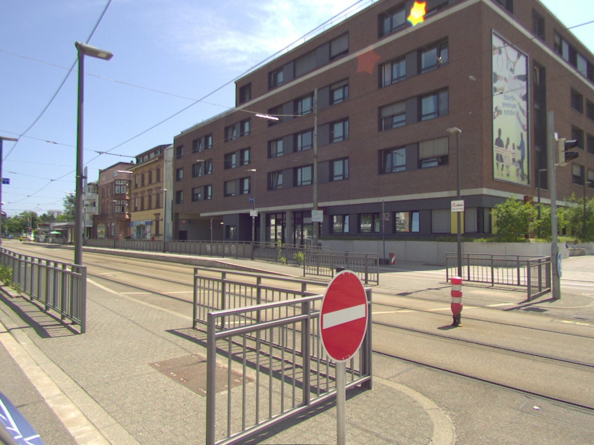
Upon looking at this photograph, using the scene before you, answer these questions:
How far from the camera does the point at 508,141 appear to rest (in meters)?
22.3

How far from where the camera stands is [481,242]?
63.7 ft

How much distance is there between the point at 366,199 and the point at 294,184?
809 cm

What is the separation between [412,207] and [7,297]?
20560mm

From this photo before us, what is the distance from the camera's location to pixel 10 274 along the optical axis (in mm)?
9763

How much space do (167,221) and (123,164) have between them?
2280 centimetres

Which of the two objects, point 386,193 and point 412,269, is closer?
point 412,269

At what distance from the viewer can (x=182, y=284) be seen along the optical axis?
1207 cm

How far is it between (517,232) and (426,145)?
281 inches

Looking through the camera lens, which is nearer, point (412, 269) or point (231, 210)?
point (412, 269)

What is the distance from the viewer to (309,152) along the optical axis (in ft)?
99.4

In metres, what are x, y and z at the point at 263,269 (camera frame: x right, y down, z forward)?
(-1.44, 1.97, 16.07)

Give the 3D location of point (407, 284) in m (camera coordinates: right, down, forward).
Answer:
(3.56, 1.93, 11.95)

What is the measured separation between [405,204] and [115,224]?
195 ft

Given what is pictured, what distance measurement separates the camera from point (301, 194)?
3089 centimetres

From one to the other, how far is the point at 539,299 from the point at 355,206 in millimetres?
18159

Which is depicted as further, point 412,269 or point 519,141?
point 519,141

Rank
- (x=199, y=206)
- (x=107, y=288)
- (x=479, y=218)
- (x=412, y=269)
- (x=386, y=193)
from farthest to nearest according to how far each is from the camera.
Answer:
(x=199, y=206) > (x=386, y=193) > (x=479, y=218) > (x=412, y=269) > (x=107, y=288)

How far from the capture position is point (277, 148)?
113ft

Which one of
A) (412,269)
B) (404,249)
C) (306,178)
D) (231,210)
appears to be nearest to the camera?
(412,269)

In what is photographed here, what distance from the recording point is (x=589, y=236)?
2574 cm

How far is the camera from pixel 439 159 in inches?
887

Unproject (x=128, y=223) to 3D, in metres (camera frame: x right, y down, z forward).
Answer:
(-30.72, 0.15, 67.42)
